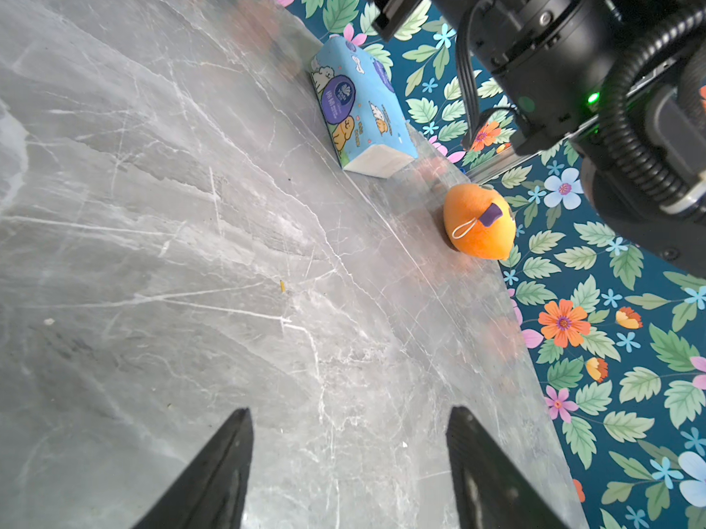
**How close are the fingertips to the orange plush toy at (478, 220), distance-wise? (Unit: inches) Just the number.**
16.4

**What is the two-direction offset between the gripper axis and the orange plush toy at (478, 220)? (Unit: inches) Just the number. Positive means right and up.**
[7.1, -3.8]

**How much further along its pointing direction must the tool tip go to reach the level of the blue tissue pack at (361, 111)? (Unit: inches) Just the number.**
12.0

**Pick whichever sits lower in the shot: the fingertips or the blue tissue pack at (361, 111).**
the fingertips

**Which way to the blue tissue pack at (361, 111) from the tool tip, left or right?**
right

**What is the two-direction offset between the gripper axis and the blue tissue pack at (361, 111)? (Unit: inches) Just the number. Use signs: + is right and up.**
[0.5, 1.8]

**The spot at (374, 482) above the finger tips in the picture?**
no

